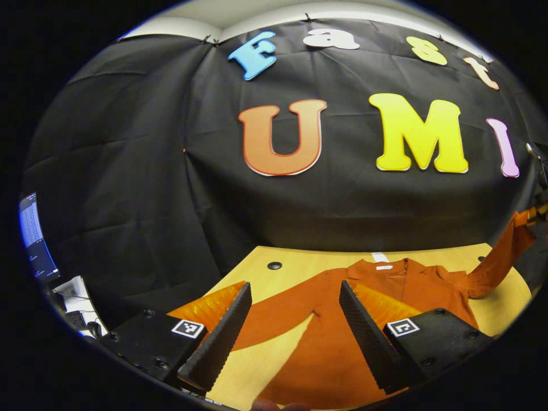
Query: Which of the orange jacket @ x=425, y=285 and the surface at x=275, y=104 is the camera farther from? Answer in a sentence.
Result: The surface at x=275, y=104 is farther.
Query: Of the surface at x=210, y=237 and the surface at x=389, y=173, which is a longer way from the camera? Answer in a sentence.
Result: The surface at x=210, y=237 is further.
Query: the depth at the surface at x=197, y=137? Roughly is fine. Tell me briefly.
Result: Maybe 283 millimetres.
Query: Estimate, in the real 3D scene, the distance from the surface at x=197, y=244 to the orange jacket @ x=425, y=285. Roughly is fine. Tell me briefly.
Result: Looks like 365 millimetres.
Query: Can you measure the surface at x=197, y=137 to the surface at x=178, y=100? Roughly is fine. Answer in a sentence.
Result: They're about 117 millimetres apart.
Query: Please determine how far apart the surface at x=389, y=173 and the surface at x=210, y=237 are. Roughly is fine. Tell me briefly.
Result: 321 millimetres or so.
